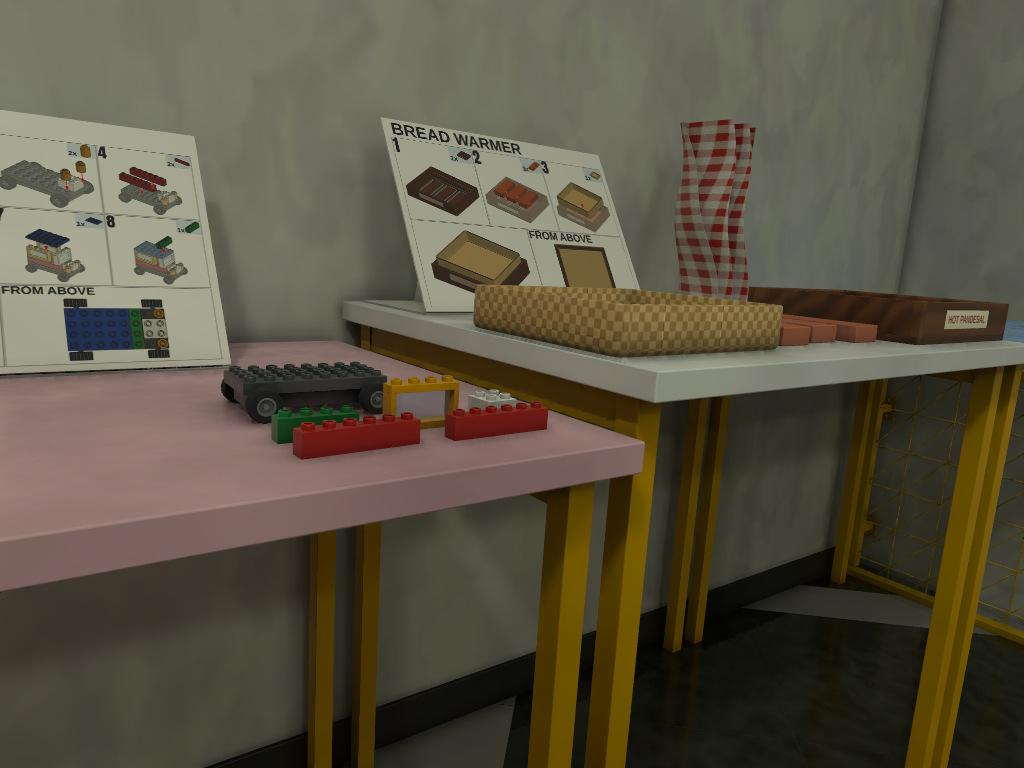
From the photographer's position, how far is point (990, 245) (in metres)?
1.94

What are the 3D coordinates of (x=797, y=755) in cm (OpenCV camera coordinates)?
(53.2, 69.2, 136.1)

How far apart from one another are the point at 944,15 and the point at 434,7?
1.63 metres

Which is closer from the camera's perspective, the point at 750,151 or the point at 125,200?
the point at 125,200

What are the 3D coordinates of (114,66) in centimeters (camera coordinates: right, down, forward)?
(-48.6, -38.8, 89.4)

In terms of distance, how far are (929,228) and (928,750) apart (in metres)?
1.42

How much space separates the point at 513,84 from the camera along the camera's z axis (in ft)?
4.05

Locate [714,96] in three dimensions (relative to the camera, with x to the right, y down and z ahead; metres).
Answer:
(0.425, -0.603, 1.533)

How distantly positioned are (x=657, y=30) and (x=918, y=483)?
1.51 m

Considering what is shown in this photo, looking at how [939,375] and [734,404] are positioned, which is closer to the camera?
[939,375]

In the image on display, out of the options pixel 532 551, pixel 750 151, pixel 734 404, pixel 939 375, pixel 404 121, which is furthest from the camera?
pixel 734 404

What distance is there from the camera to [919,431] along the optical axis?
83.35 inches

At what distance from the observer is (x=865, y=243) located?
78.36 inches

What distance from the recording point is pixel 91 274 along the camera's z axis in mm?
775

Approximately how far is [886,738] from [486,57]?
4.820ft

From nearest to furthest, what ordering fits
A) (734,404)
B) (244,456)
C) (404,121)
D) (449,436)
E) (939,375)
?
(244,456)
(449,436)
(404,121)
(939,375)
(734,404)

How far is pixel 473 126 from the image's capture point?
3.953 feet

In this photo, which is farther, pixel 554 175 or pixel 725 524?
pixel 725 524

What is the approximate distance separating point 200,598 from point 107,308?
0.50 m

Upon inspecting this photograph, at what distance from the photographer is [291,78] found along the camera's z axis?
1020 millimetres

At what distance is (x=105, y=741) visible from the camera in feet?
3.39

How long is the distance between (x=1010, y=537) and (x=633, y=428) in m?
1.70

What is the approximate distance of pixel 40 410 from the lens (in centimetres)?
59.4
